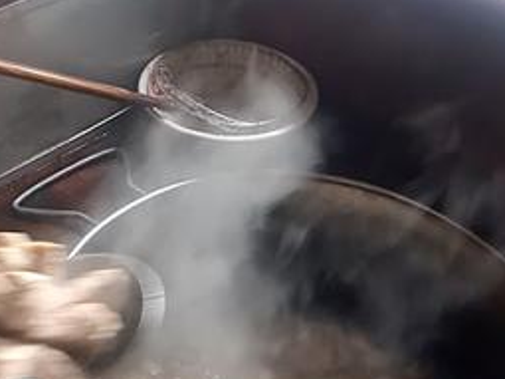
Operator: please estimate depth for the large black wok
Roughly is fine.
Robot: 1.2 m.
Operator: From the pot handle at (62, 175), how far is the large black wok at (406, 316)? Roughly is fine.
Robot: 0.3 m.
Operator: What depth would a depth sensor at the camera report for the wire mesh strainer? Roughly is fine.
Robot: 1.3 m.
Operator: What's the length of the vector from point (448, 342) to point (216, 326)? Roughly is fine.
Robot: 0.2 m.
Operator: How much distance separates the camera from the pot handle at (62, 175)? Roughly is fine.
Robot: 1.2 m.
